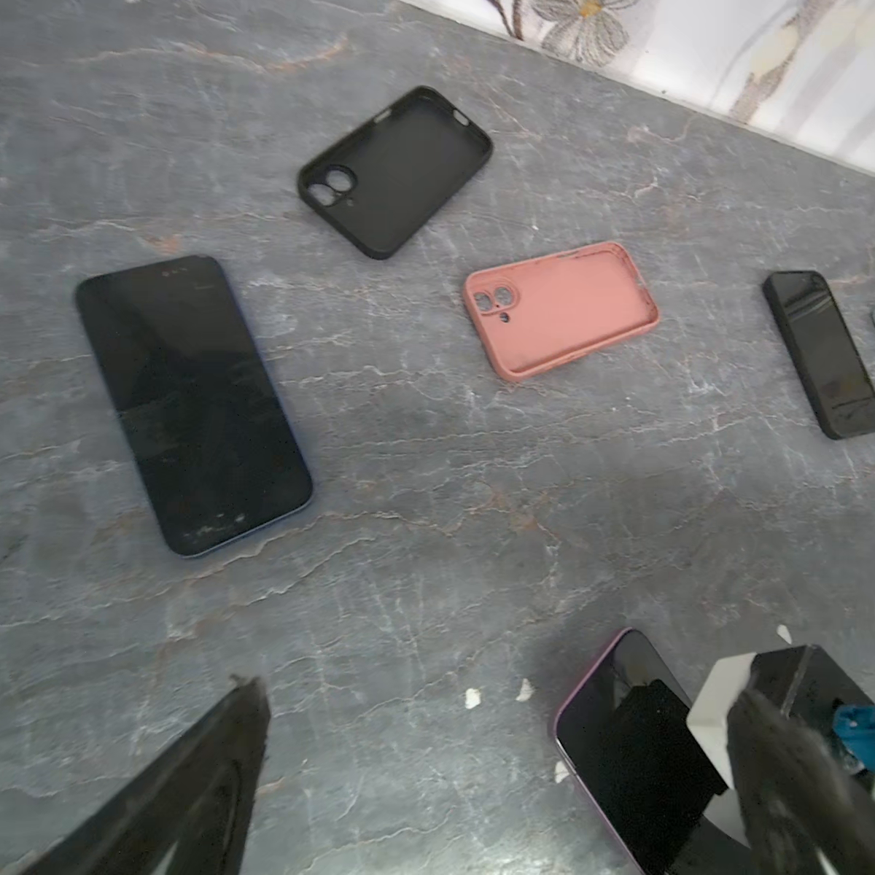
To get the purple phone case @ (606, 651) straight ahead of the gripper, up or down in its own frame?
down

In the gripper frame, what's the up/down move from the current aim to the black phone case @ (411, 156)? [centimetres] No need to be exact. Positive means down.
-10

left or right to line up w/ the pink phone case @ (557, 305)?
right

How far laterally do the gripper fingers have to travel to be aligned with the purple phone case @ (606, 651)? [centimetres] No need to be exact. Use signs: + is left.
-6

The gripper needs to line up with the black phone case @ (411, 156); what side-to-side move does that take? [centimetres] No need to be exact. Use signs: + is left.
+6

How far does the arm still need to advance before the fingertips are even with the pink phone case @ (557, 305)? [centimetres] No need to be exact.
29

